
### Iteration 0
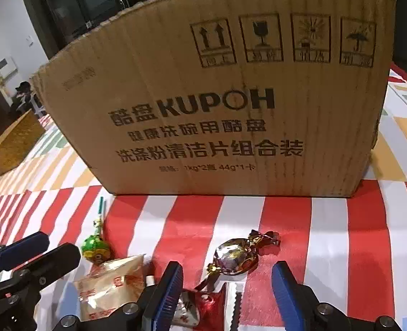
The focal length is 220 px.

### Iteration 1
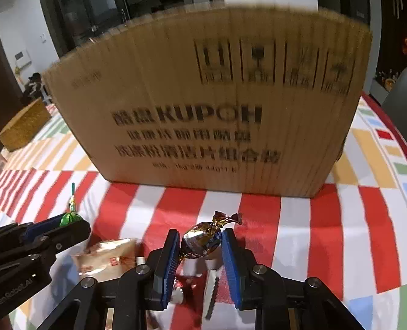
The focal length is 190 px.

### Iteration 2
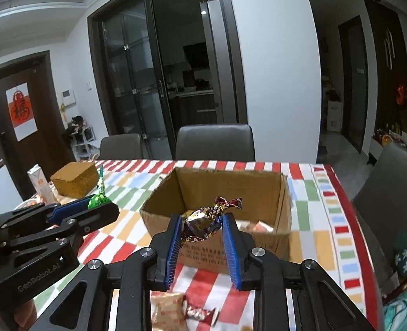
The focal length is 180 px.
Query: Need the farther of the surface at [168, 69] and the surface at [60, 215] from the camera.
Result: The surface at [168, 69]
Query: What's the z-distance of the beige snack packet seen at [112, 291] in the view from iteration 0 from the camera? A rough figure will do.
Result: Approx. 11 centimeters
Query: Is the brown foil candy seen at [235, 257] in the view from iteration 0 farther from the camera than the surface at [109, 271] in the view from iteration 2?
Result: Yes
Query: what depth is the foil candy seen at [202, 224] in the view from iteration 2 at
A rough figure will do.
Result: Approx. 11 centimeters
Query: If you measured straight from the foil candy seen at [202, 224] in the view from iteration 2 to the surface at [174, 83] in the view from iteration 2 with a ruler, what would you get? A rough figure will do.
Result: Approx. 405 centimeters
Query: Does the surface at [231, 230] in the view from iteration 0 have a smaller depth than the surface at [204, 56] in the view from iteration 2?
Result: Yes
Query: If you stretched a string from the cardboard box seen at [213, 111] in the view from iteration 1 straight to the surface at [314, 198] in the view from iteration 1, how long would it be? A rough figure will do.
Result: Approx. 13 centimeters
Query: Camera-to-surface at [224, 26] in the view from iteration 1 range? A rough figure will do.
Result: Approx. 7 centimeters
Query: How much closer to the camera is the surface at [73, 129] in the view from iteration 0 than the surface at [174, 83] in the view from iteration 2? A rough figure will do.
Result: 349 centimeters
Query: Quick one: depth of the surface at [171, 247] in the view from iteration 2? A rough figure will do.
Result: Approx. 8 centimeters
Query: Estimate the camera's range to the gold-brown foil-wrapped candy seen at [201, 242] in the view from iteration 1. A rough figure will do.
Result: Approx. 11 centimeters
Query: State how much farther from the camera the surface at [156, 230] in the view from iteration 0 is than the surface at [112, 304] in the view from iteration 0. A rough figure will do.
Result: Approx. 7 centimeters
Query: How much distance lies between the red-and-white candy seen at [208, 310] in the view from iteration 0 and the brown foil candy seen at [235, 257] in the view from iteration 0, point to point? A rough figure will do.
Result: Approx. 4 centimeters
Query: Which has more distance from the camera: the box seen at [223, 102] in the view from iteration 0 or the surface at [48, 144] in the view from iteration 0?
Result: The surface at [48, 144] in the view from iteration 0
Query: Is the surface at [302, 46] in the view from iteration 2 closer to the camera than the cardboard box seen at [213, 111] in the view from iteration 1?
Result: No
